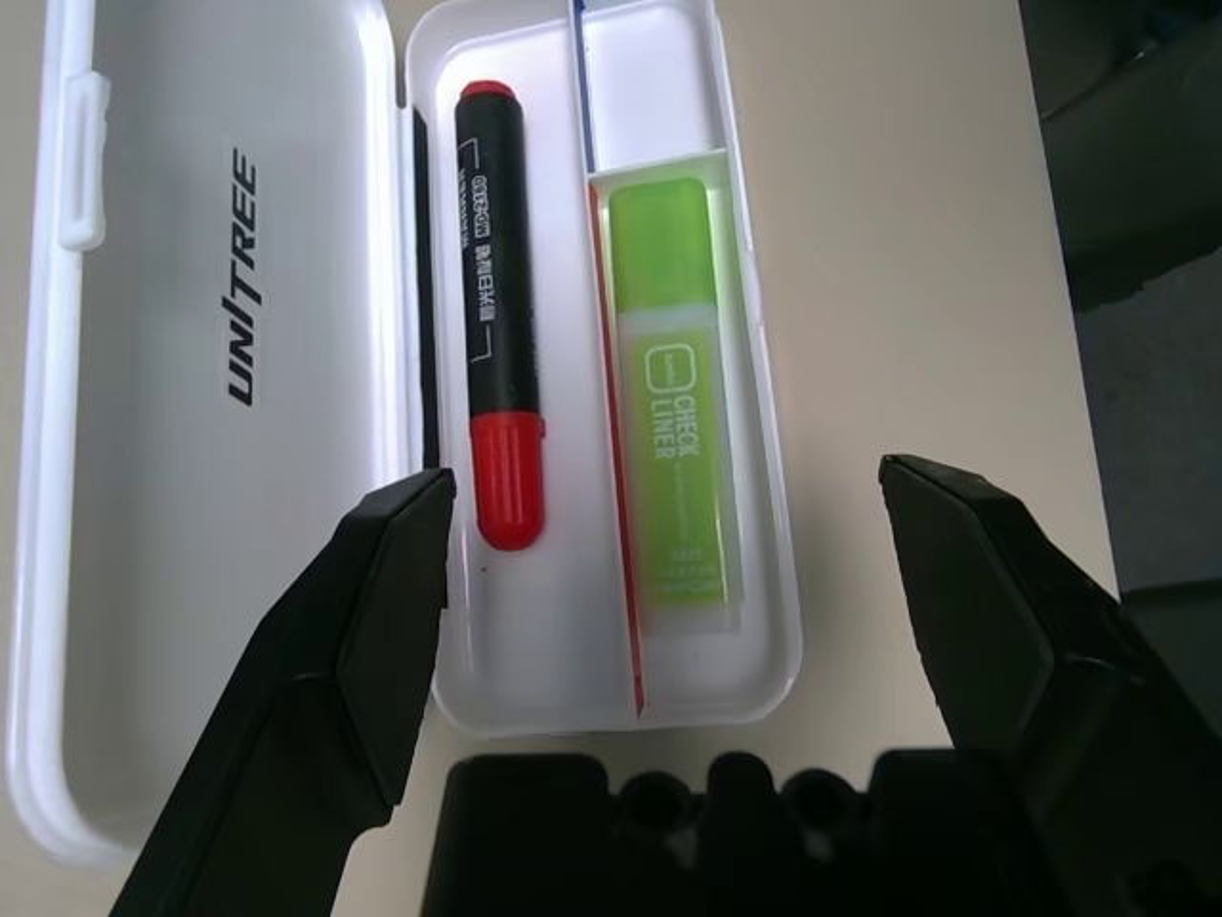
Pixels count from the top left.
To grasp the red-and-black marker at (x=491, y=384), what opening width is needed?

about 1.6 cm

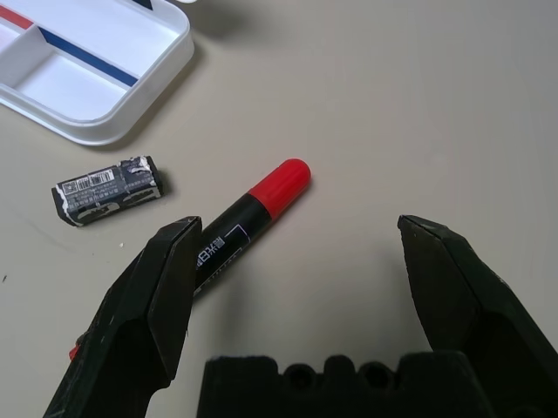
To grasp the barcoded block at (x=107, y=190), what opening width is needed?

about 2.0 cm

